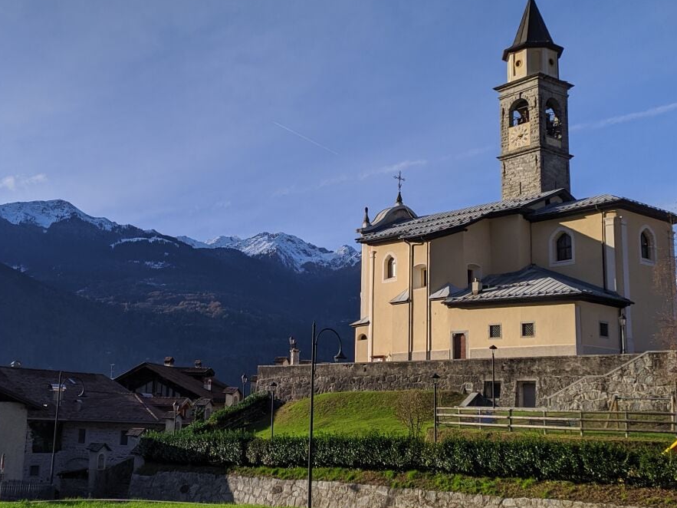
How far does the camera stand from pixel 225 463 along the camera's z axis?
3540cm

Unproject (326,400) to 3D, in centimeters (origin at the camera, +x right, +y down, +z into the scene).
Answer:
(-63, 766, 4155)

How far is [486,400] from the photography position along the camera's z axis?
35804 mm

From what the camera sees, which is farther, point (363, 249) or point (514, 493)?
point (363, 249)

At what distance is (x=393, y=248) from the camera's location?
1908 inches

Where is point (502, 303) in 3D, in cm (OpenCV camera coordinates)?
(841, 253, 4018)

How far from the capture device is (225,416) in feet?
144

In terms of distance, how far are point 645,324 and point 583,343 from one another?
612cm

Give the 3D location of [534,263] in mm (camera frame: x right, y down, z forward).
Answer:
(11355, 557, 45473)

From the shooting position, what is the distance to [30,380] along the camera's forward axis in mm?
53807

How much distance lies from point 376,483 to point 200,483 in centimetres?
1129

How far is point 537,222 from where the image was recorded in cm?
4582

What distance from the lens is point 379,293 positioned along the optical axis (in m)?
48.6

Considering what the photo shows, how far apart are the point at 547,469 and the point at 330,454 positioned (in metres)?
9.36

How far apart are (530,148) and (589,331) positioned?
2093cm

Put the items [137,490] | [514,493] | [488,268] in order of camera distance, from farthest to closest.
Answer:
[488,268] > [137,490] > [514,493]

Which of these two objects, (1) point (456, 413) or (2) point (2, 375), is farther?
(2) point (2, 375)

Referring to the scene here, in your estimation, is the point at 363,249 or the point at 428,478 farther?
the point at 363,249

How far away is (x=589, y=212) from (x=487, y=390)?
1294 centimetres

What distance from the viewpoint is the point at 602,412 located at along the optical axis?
25825 millimetres

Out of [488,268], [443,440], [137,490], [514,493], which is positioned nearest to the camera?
[514,493]

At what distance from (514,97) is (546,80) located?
261cm

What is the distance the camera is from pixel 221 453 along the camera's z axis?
35.5 m
